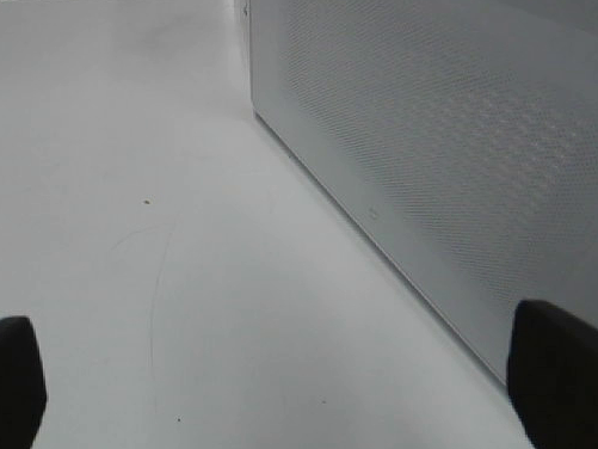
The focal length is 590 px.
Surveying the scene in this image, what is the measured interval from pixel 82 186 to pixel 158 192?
0.063 metres

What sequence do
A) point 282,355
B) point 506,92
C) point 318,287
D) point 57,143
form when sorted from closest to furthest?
point 506,92
point 282,355
point 318,287
point 57,143

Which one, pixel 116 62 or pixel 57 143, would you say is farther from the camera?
pixel 116 62

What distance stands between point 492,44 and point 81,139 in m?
0.374

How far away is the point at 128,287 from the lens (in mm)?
420

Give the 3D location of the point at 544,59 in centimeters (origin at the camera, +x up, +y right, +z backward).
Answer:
(7.0, 10.4, -25.4)

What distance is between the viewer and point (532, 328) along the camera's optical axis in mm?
113

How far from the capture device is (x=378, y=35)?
34.1 centimetres

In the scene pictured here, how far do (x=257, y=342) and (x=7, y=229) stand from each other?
21.8 centimetres

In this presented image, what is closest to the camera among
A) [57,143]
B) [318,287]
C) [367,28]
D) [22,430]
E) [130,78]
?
[22,430]

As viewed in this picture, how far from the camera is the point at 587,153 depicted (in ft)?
0.835

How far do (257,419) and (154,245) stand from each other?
15.7 cm

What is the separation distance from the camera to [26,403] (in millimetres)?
113

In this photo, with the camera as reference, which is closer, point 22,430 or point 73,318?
point 22,430

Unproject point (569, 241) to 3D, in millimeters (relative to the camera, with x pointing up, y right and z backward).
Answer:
(-8, 126, -283)

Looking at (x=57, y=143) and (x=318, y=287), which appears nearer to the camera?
(x=318, y=287)

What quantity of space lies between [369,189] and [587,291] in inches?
6.66

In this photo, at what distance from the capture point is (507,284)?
1.094ft

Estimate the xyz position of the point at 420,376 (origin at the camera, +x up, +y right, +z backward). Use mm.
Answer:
(-98, 78, -385)

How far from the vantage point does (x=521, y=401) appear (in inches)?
4.74

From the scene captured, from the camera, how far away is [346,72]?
38.3cm

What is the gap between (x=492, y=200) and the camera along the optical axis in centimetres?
31.5

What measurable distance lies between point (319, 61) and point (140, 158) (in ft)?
0.623
